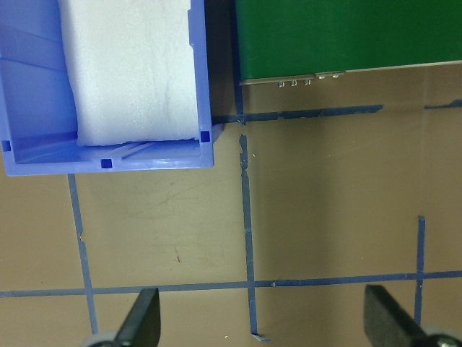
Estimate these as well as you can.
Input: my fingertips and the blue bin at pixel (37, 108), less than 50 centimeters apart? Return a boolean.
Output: True
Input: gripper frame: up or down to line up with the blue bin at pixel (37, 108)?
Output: Up
